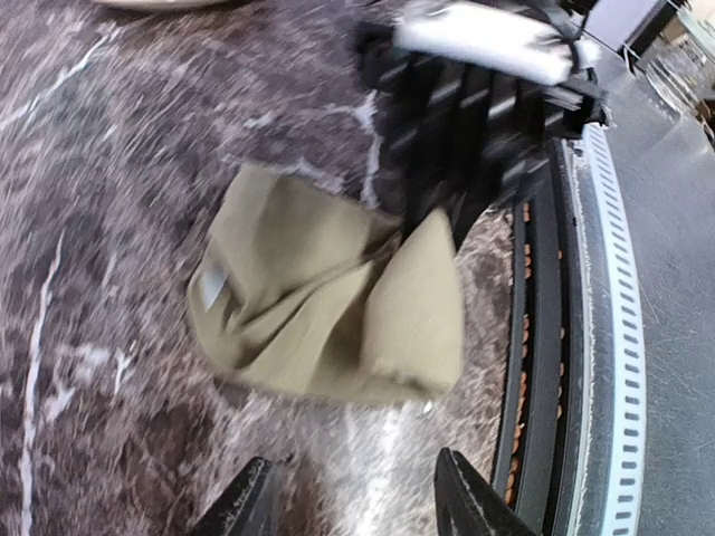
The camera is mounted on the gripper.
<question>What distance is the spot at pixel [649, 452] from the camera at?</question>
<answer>The spot at pixel [649, 452] sits 18.1 cm from the camera.</answer>
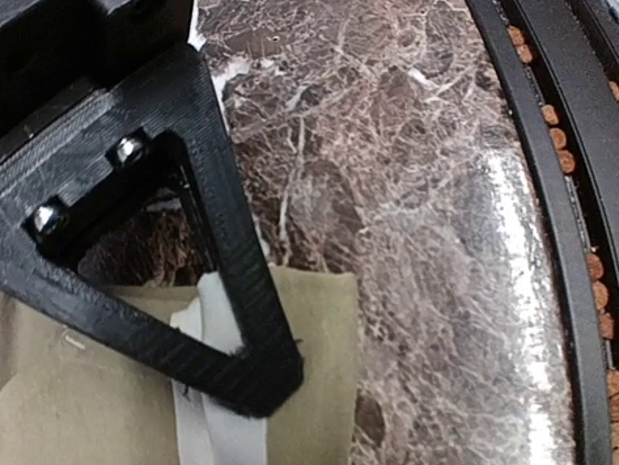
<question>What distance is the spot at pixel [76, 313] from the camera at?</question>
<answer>The spot at pixel [76, 313] sits 7.4 cm from the camera.</answer>
